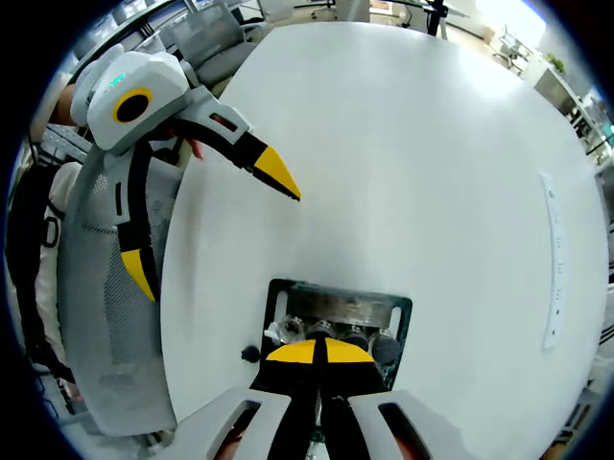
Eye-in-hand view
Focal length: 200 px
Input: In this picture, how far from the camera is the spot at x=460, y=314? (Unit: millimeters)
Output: 166
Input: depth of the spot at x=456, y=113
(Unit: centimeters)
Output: 20.3
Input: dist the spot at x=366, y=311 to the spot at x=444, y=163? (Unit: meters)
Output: 0.194
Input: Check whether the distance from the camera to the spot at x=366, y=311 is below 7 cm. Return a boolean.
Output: False
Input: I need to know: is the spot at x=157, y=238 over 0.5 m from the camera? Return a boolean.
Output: False
